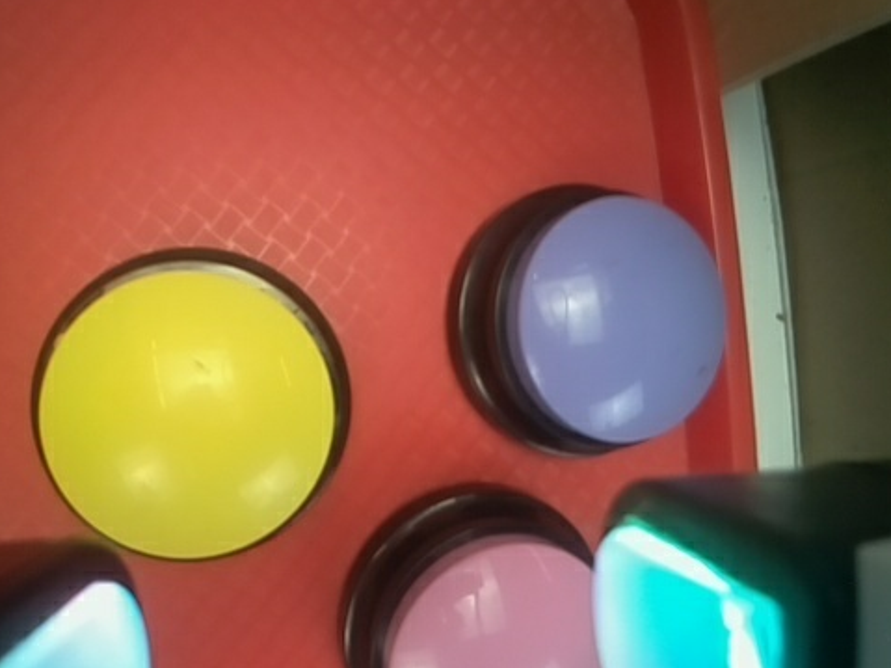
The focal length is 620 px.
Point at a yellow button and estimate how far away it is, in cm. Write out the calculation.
Location: (190, 414)
Edges: (82, 516), (294, 304)
Apparent size = √((294 - 82)² + (516 - 304)²) = 300 px
Physical size ≈ 7.2 cm
Depth = focal length × physical size / apparent size = 620 × 7.2 / 300 = 14.9 cm
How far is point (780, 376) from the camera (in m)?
0.241
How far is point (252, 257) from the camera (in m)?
0.181
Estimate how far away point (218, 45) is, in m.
0.178
